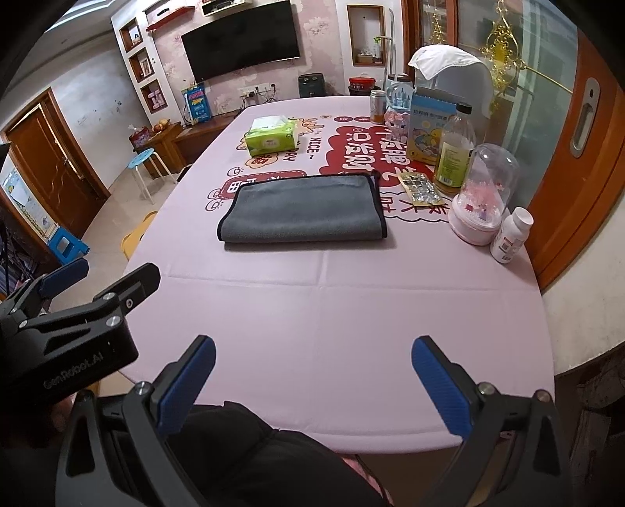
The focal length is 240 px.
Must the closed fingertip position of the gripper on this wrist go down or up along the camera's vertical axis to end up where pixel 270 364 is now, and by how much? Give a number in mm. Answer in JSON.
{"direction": "down", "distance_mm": 95}

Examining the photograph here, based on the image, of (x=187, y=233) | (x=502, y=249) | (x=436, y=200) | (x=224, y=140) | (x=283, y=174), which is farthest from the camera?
(x=224, y=140)

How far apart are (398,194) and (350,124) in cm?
38.0

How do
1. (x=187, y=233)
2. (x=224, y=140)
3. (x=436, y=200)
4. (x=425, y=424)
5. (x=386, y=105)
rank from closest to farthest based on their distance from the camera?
(x=425, y=424), (x=436, y=200), (x=187, y=233), (x=386, y=105), (x=224, y=140)

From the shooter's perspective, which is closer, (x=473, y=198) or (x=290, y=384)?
(x=290, y=384)

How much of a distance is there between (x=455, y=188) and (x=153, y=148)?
8.055ft

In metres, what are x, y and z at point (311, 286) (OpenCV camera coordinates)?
(-0.003, 0.027, 0.363)

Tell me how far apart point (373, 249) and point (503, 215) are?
0.277 meters

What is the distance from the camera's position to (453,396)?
2.66 inches

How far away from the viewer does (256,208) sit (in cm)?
45.8

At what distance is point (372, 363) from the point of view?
288 mm

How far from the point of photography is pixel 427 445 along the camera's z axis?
213 millimetres

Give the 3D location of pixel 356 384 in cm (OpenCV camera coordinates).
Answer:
(5.5, 14.8, 27.5)

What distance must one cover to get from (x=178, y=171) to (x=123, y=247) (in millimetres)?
1635

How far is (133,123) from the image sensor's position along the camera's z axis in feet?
6.618

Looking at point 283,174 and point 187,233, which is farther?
point 283,174

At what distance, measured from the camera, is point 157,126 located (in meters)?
1.856

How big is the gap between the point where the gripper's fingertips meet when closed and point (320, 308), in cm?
21.3

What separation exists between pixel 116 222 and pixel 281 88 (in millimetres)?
2231

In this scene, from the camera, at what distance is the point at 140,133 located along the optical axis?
5.721 ft

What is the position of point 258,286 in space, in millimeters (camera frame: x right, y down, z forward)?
(-89, 29, 374)

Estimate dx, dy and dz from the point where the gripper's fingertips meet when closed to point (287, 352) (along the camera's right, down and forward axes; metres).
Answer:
(-0.037, 0.078, 0.181)

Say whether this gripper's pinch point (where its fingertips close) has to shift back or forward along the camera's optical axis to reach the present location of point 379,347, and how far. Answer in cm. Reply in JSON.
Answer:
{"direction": "forward", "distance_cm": 16.9}

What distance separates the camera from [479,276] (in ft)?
1.086

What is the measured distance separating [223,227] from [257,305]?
0.533ft

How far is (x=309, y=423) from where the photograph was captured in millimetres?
254
